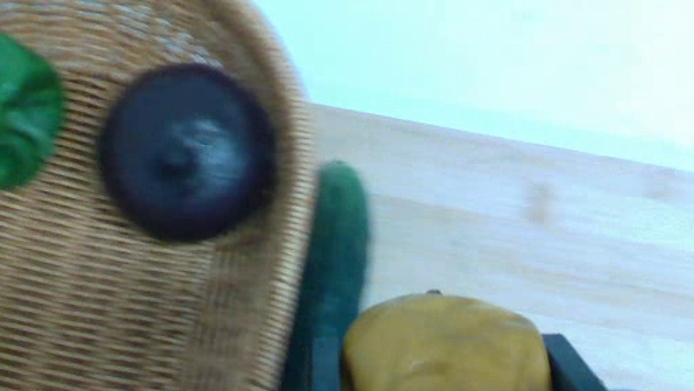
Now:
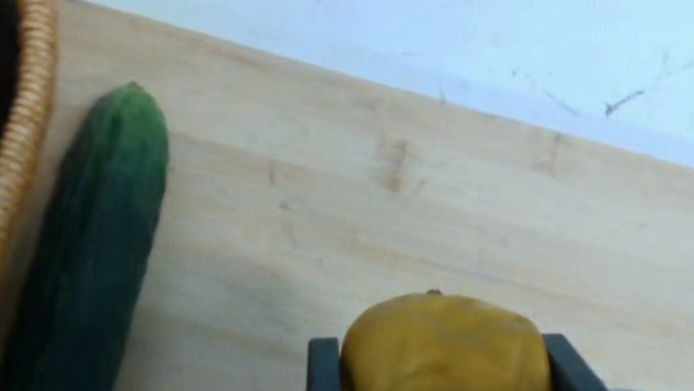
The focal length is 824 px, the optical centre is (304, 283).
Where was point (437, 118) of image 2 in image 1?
[568, 163]
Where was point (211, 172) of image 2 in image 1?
[397, 221]
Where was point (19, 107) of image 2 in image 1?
[297, 193]
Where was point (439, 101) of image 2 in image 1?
[568, 150]
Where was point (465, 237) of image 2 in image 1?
[599, 255]
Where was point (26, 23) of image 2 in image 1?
[293, 133]
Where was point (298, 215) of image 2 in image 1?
[467, 248]
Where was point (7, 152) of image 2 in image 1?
[292, 225]
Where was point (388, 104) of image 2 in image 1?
[528, 156]
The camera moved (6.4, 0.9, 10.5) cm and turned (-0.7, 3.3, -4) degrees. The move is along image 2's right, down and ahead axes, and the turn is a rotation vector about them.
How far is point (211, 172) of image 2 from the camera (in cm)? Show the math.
Match in image 1: (397, 221)
Lens distortion: small
Corrected for the turn = (397, 221) rotated by (0.7, -3.3, 4) degrees = (354, 216)
Shift in x = 354 - 211 = 143 px
Pixels from centre = 354 - 304 = 50 px
Depth = (focal length · move right - pixels from centre · move ahead) / shift = (824 · 6.4 - 50 · 10.5) / 143 = (5273.6 - 525) / 143 = 4748.6 / 143 = 33.2 cm
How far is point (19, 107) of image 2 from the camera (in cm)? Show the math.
Match in image 1: (297, 193)
Lens distortion: small
Corrected for the turn = (297, 193) rotated by (0.7, -3.3, 4) degrees = (256, 181)
Shift in x = 256 - 19 = 237 px
Pixels from centre = 256 - 304 = -48 px
Depth = (focal length · move right - pixels from centre · move ahead) / shift = (824 · 6.4 - (-48) · 10.5) / 237 = (5273.6 - (-504)) / 237 = 5777.6 / 237 = 24.4 cm
